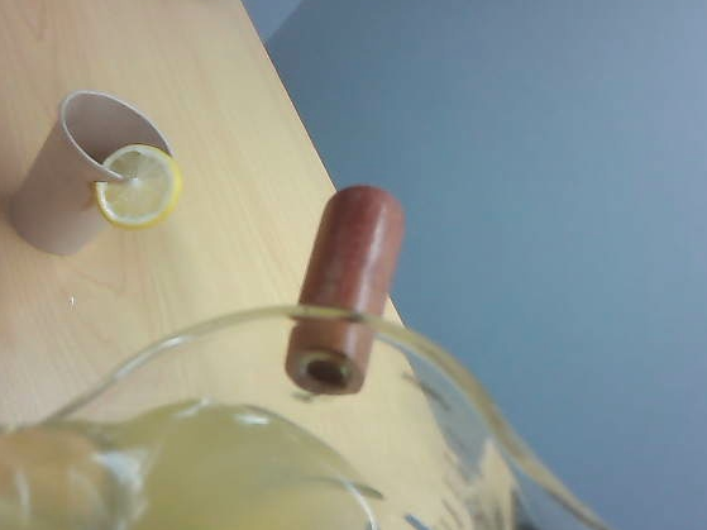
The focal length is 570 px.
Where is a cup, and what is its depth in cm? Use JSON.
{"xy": [55, 214], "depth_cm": 36.2}
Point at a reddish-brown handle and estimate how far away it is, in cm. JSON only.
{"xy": [356, 249], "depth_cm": 10.8}
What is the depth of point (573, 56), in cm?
165.7
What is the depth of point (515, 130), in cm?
176.4
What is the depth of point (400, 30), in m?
2.09
